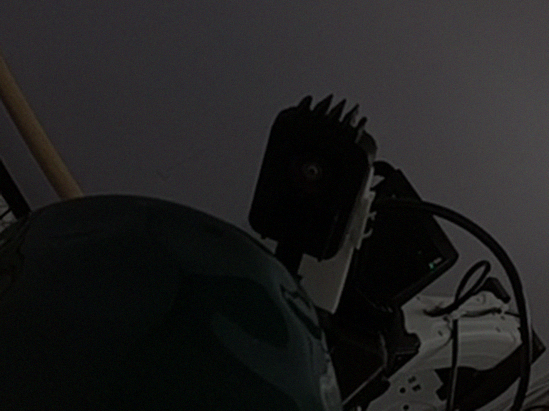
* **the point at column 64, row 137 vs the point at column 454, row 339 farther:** The point at column 64, row 137.
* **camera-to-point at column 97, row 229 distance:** 0.095 metres.
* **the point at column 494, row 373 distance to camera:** 0.495 metres.
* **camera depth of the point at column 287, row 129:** 0.196 metres.
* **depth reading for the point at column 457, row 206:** 0.717 metres.
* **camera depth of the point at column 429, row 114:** 0.700 metres.
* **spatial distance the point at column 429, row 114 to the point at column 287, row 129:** 0.548 metres.
